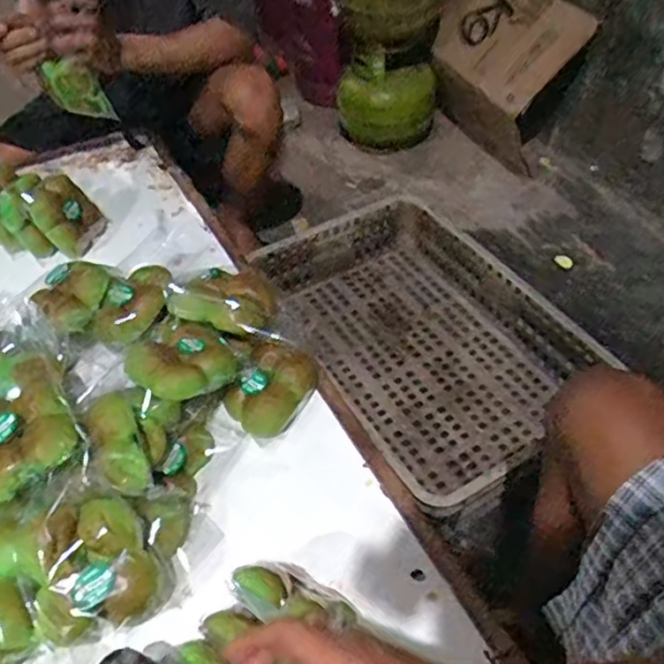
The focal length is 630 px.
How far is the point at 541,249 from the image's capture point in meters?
1.327

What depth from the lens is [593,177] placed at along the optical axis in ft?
4.269

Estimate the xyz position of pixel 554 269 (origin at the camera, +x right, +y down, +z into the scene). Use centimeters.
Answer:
(45.8, -12.9, 130.7)

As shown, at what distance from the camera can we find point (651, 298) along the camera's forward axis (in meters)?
1.234

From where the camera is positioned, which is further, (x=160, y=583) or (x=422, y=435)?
(x=422, y=435)

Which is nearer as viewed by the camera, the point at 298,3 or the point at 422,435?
the point at 422,435

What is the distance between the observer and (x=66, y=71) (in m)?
0.939

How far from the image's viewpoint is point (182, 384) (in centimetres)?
69.8

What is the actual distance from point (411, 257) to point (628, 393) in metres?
0.748

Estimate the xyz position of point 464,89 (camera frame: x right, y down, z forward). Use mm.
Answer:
(296, -544, 1420)

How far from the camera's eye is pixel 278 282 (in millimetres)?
1234

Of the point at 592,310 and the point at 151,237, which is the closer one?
the point at 151,237

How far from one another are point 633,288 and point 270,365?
31.98 inches

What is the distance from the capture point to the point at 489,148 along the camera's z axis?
1.502 m

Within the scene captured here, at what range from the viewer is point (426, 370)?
1130mm

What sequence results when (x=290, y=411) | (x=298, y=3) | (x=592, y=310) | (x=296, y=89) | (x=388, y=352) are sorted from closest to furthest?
(x=290, y=411) → (x=388, y=352) → (x=592, y=310) → (x=298, y=3) → (x=296, y=89)

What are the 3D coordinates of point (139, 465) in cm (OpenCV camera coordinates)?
(-19.1, 13.3, 62.9)

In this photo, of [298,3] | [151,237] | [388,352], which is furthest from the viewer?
[298,3]

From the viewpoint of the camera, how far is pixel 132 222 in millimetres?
1045

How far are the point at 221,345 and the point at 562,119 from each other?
2.881ft

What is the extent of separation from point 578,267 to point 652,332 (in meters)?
0.190

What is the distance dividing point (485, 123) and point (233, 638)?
1261 millimetres

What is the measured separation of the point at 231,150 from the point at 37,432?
2.666ft
